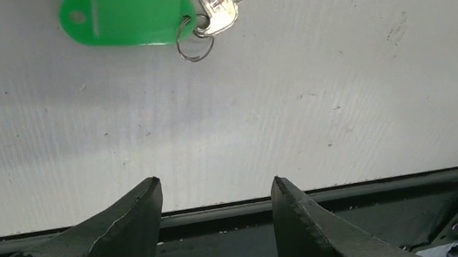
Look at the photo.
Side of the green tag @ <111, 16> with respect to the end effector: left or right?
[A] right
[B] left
[B]

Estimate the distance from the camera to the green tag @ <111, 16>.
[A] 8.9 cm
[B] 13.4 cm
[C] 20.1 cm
[B]

